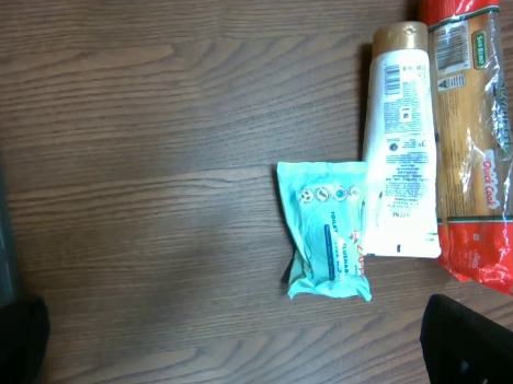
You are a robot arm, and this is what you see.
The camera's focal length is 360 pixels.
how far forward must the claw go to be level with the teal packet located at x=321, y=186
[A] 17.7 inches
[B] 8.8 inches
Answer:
B
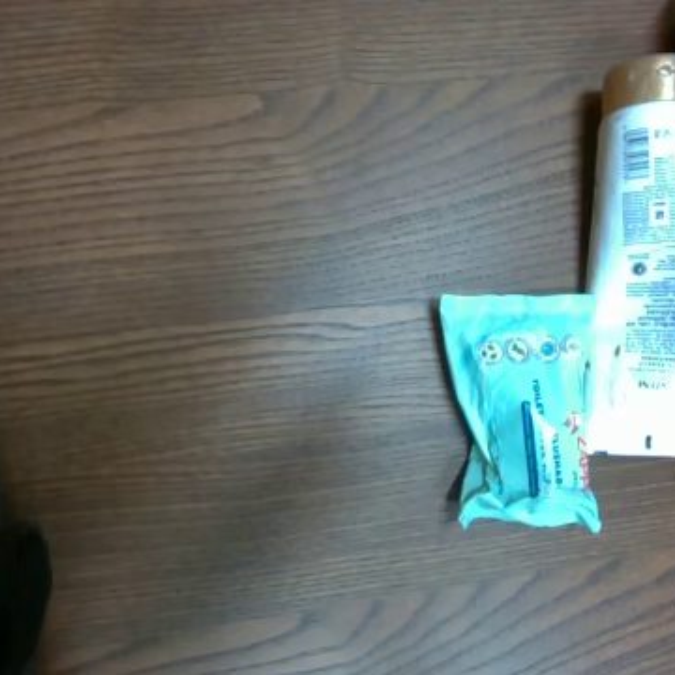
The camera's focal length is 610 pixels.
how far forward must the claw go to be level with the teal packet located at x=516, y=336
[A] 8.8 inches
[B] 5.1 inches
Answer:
A
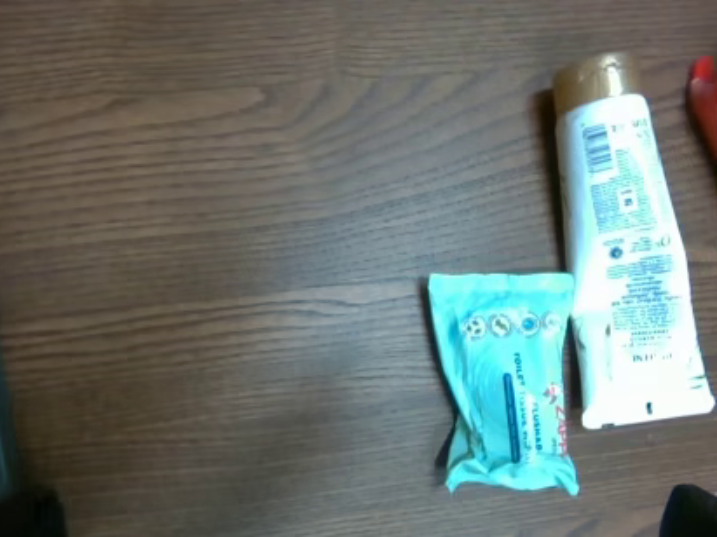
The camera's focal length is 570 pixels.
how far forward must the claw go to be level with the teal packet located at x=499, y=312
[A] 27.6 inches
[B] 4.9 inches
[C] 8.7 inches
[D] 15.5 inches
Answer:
C
